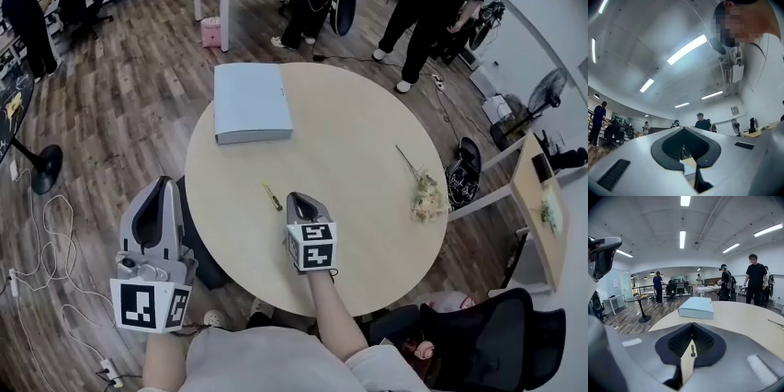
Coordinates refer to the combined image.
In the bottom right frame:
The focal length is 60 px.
Which is at less depth: the blue box at (697,308) or the surface at (733,249)?
The blue box at (697,308).
Using depth, how far is the surface at (733,249) from the surface at (719,259)? In m, please.
Roughly 1.52 m in a straight line.
does the camera sit more than 7.5 m from the surface at (668,291)
no
